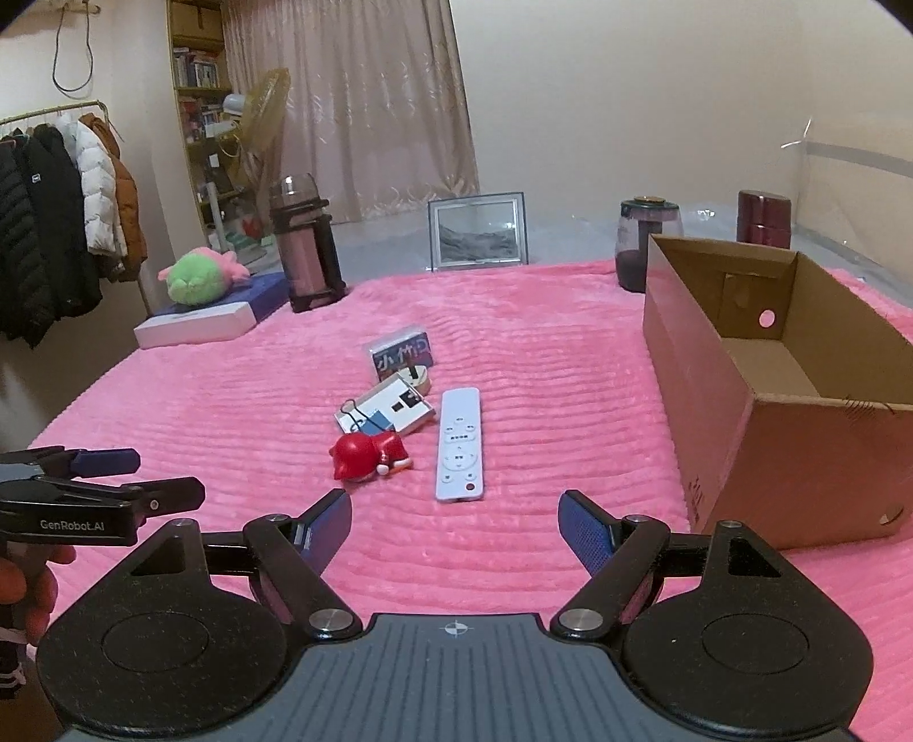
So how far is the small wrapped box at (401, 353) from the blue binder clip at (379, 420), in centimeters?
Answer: 11.3 centimeters
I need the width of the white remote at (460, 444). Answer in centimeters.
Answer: 3.9 centimeters
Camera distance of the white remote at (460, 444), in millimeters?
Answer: 384 millimeters
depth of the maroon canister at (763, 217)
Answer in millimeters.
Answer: 558 millimeters
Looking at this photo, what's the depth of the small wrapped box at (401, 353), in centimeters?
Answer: 50.9 centimeters
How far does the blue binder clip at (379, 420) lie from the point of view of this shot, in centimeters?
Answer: 42.6 centimeters
